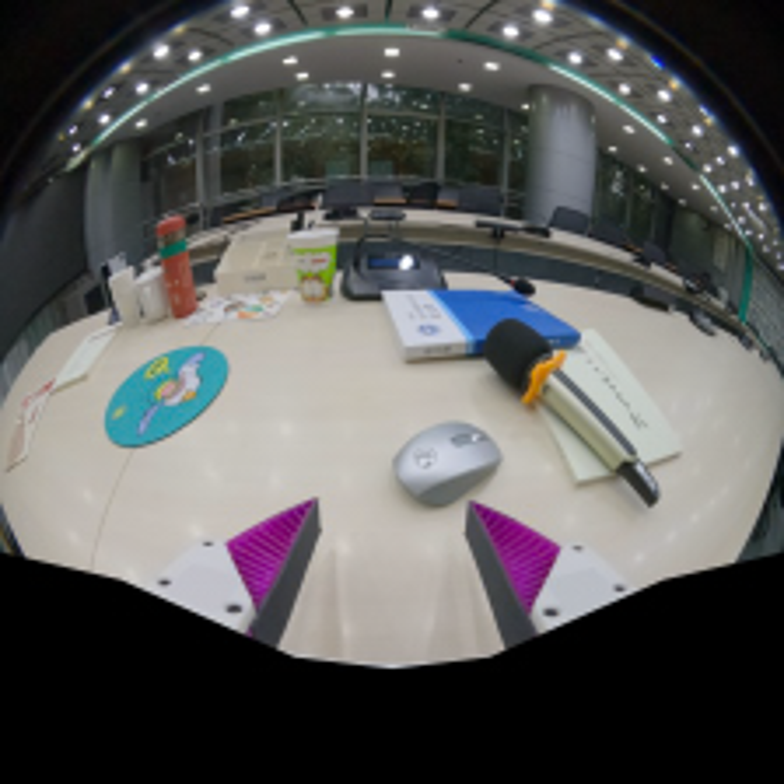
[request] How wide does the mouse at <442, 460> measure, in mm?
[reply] That'd be about 58mm.
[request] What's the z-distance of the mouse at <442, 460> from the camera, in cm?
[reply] Roughly 23.4cm from the viewpoint.
